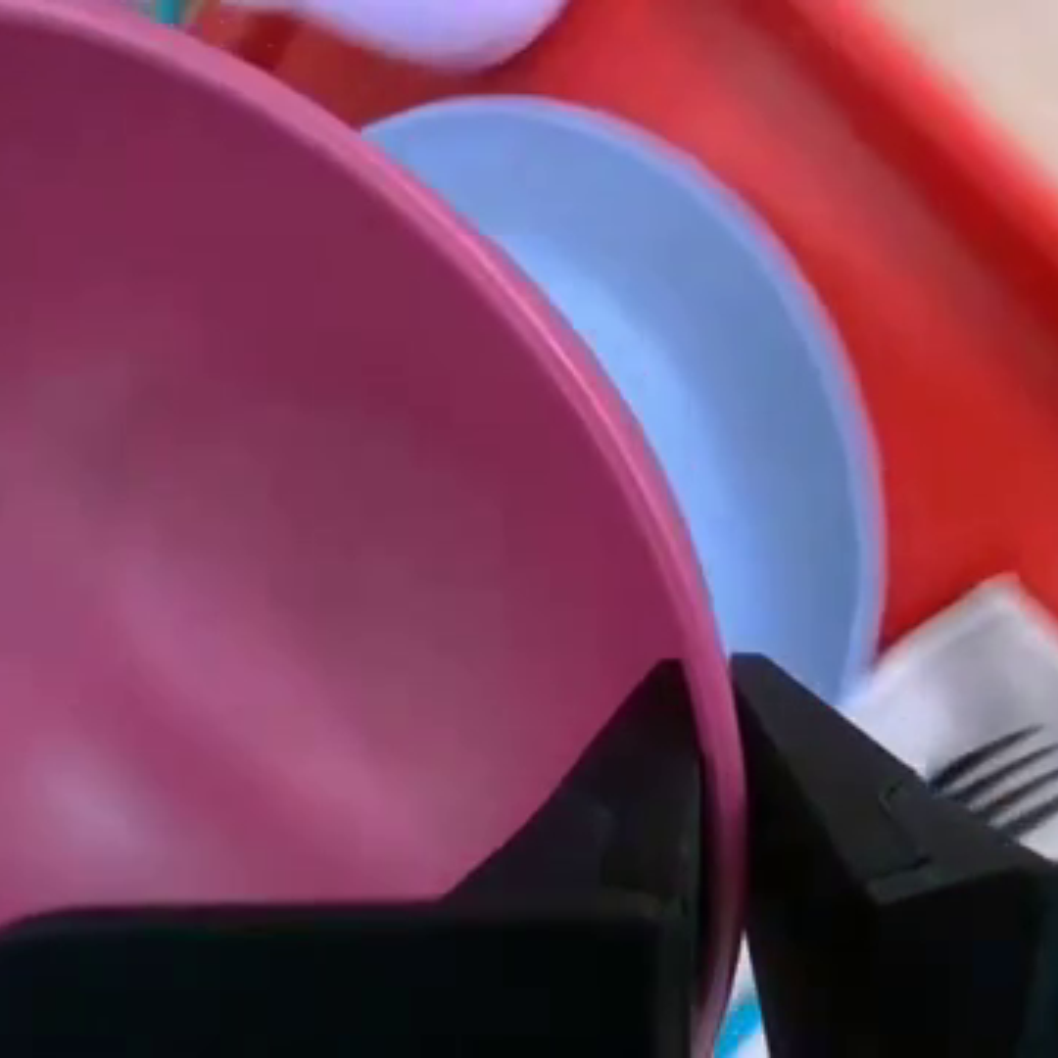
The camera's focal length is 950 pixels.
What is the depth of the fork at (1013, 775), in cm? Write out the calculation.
Actual size ~ 2.5 cm
Edges: (991, 741), (1044, 823)
Size in the image = sqrt((1044 - 991)**2 + (823 - 741)**2) = 98 px
Distance = focal length * actual size / size in the image = 950 * 2.5 / 98 = 24.2 cm
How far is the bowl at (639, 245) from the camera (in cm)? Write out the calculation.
Actual size ~ 17.2 cm
Edges: (510, 97), (878, 622)
Size in the image = sqrt((878 - 510)**2 + (622 - 97)**2) = 641 px
Distance = focal length * actual size / size in the image = 950 * 17.2 / 641 = 25.5 cm
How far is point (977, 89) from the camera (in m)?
0.243
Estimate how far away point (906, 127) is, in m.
0.234
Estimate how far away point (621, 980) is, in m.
0.034
